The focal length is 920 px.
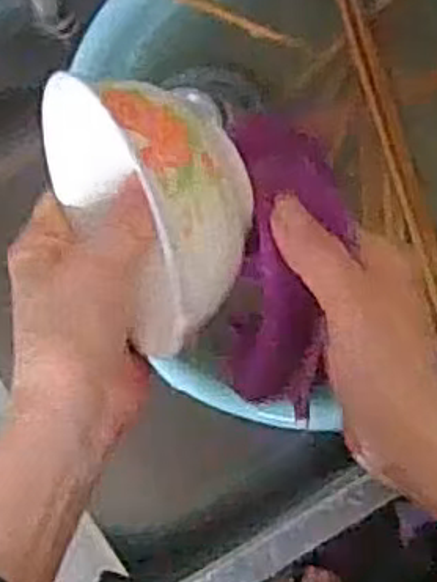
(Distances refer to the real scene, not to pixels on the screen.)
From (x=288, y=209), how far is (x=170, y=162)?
0.201 ft

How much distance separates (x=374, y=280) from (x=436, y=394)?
49 millimetres

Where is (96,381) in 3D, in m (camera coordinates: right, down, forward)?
(-0.049, 0.037, 0.372)

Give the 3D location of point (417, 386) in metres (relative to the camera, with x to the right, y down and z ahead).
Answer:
(0.076, 0.036, 0.346)

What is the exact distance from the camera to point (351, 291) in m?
0.35

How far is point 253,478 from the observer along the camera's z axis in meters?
0.65

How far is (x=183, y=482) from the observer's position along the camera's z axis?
68.8 cm

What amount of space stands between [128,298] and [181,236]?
77 millimetres

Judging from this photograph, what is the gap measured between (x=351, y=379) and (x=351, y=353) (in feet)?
0.03

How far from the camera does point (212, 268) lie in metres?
0.34

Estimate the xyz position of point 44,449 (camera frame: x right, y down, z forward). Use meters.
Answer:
(-0.067, 0.062, 0.361)

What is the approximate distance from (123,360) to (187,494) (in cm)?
32.2

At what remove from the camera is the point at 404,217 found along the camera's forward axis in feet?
1.91

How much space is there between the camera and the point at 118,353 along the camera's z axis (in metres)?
0.38

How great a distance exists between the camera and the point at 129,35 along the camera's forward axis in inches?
23.92

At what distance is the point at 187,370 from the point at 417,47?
0.26m

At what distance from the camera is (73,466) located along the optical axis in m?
0.37

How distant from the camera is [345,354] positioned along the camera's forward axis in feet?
1.15
